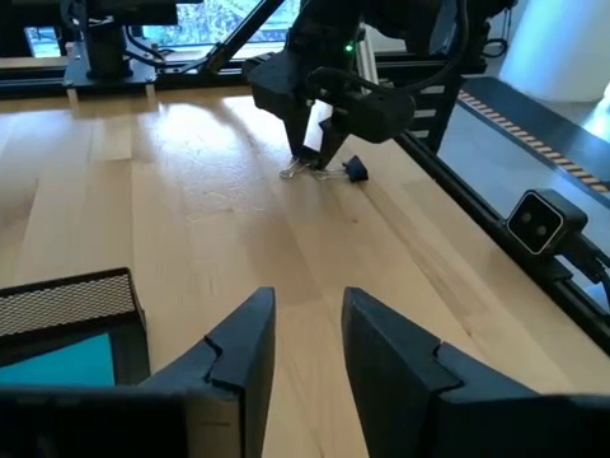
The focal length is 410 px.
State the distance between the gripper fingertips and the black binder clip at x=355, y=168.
About 14.3 inches straight-line.

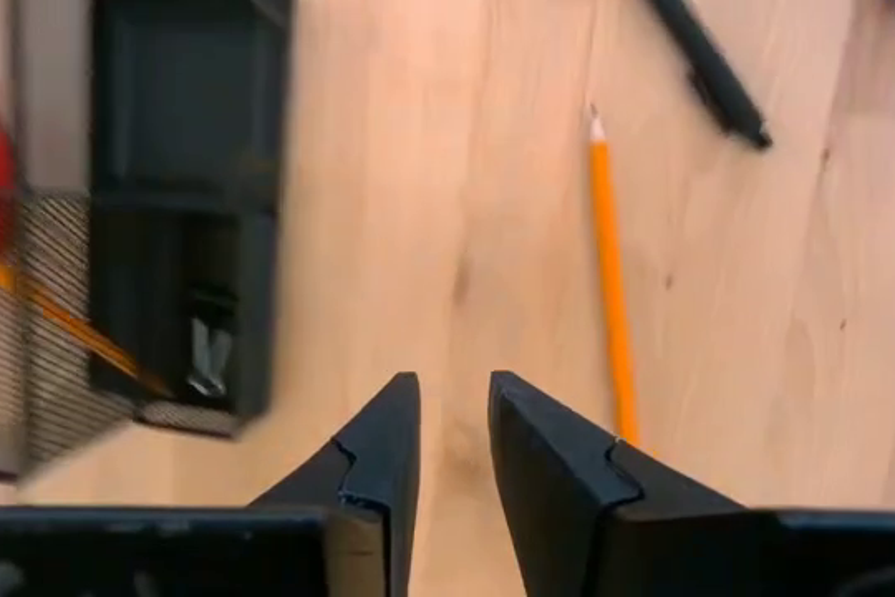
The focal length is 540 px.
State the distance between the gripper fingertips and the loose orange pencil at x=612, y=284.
About 5.9 inches straight-line.

